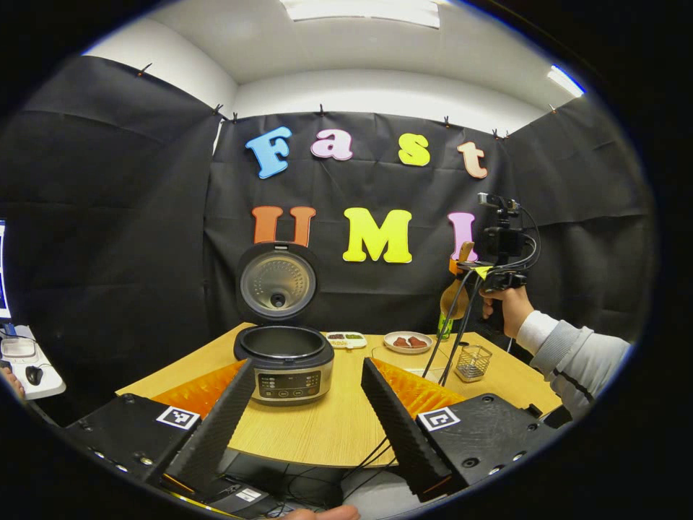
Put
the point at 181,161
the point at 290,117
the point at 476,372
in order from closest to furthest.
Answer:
the point at 476,372, the point at 181,161, the point at 290,117

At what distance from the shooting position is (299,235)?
3.588 ft

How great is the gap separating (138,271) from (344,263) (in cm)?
95.1

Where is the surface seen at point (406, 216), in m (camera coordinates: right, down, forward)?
(0.318, -0.255, 1.152)

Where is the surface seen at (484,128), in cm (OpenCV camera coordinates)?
(107.5, -109.2, 120.4)

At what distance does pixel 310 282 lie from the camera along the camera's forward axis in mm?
585

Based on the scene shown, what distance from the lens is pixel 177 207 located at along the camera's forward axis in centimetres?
82.8

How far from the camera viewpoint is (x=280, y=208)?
42.94 inches

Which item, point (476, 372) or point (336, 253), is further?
point (336, 253)

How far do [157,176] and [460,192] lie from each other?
154.8cm

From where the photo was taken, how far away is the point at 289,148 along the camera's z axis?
1102 mm

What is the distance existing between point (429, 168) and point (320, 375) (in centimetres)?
126.5

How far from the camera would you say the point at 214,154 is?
1025mm

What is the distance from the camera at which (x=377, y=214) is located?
1.139m

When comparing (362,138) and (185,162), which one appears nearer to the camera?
(185,162)

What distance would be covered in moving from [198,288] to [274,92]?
159.8cm

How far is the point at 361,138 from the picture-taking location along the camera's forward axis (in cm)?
114.6
